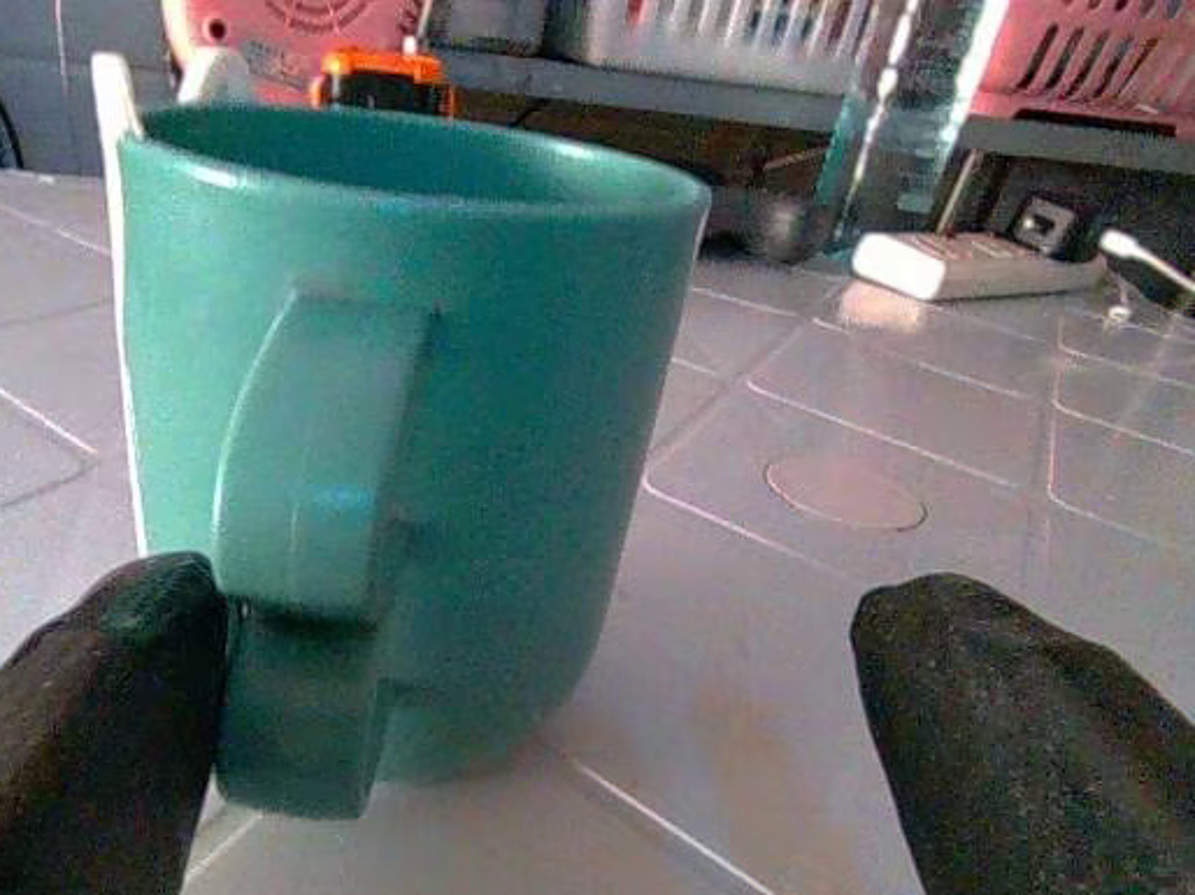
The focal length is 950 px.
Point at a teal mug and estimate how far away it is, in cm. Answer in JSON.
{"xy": [401, 324], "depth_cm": 9.6}
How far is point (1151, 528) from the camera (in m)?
0.285
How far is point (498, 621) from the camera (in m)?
0.130
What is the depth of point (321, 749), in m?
0.092
